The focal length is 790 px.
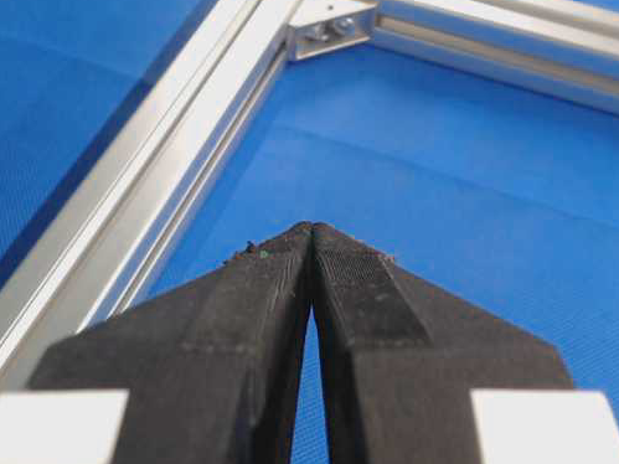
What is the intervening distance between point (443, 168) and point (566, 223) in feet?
0.165

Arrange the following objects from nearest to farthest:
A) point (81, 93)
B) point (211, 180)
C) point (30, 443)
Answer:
point (30, 443)
point (211, 180)
point (81, 93)

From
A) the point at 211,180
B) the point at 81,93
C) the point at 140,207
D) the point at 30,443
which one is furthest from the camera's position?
the point at 81,93

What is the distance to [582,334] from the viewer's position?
267 mm

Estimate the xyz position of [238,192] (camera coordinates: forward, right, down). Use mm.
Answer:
(293, -26, -15)

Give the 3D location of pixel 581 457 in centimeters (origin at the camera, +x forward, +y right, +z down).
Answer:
(6.3, 2.1, 1.8)

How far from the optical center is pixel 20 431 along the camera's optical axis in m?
0.065

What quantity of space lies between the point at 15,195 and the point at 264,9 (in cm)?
12.0

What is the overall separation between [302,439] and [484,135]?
0.152 m

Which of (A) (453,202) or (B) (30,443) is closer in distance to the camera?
(B) (30,443)

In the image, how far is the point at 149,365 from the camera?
0.072 metres

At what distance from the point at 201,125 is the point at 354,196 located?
63 mm

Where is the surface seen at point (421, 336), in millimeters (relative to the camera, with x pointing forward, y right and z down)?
(81, 11, 11)

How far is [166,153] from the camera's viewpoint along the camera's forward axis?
26.9cm

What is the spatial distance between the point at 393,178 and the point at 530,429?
241mm

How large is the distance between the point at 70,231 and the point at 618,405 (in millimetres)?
180

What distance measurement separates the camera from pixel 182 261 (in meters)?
0.273

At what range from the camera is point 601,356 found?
0.859ft

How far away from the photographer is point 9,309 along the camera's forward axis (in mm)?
223

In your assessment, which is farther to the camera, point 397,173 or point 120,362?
point 397,173

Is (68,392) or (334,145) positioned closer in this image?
(68,392)

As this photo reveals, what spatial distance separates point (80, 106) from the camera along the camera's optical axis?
31.5 centimetres

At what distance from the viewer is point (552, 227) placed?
0.965 feet
